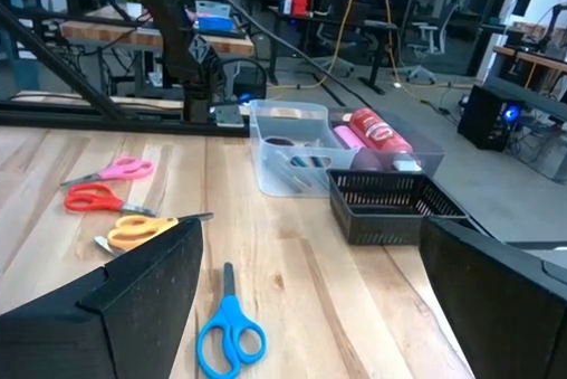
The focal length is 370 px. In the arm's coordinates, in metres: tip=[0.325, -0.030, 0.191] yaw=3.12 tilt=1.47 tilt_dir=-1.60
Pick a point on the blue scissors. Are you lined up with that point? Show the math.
Blue scissors: at (231, 321)
Going straight down, the gripper lands: below the picture
Gap right in the picture: about -0.040 m
Gap up in the picture: about 0.136 m
Picture right, in the arm's axes = (cos(yaw), sin(yaw)) = (cos(3.12), sin(3.12)) = (-1.000, 0.022)
Picture up, in the arm's axes = (-sin(yaw), cos(yaw)) = (-0.022, -1.000)
Move = gap right * picture right + gap up * picture up = -0.040 * (-1.000, 0.022) + 0.136 * (-0.022, -1.000) = (0.037, -0.137) m
Goal = tip + move = (0.325, -0.030) + (0.037, -0.137) = (0.362, -0.167) m
Distance to move = sqrt(0.037^2 + (-0.137)^2) = 0.142 m
Lined up (within 0.02 m)? 0.142 >= 0.02, so no
